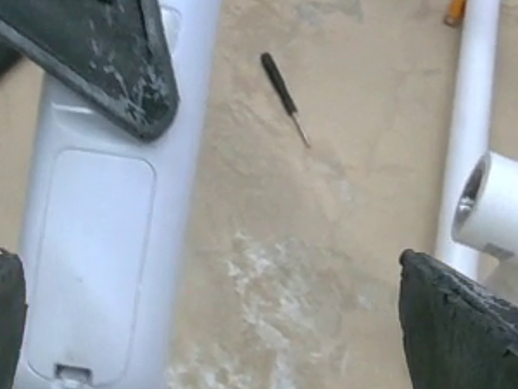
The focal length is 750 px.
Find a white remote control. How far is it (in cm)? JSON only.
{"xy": [107, 210], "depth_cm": 19.3}
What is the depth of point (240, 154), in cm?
48.4
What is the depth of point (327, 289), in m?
0.433
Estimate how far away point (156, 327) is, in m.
0.198
